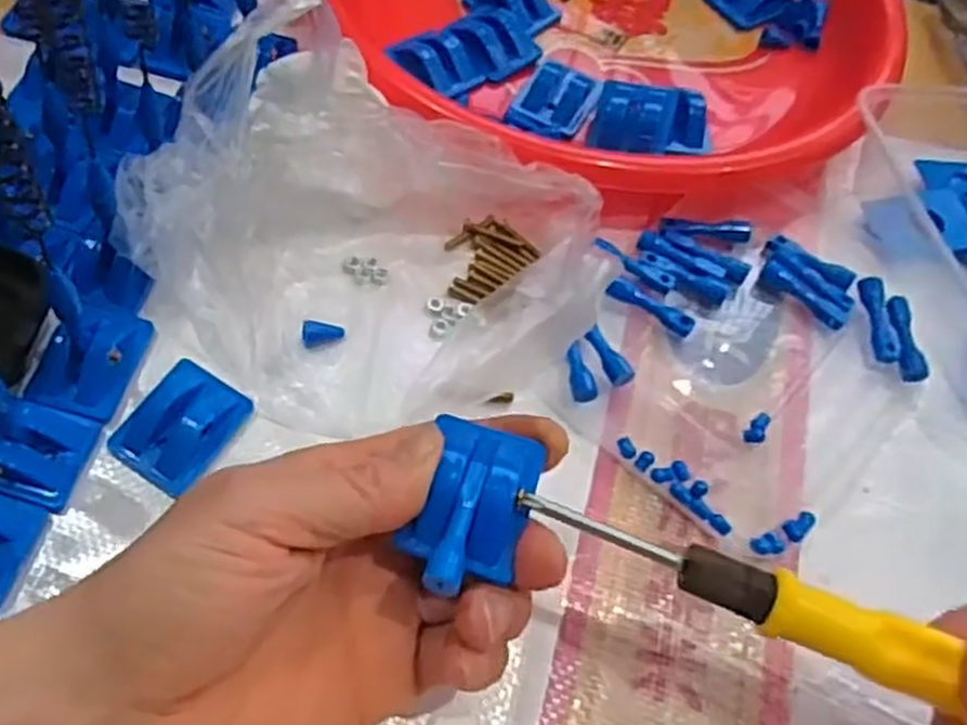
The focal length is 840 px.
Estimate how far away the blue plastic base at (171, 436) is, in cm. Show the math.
Opposite edges: (221, 380), (139, 475)
Actual size ≈ 4.5 cm
Apparent size = √((221 - 139)² + (475 - 380)²) = 125 px
Distance = focal length · actual size / apparent size = 840 · 4.5 / 125 = 30.2 cm
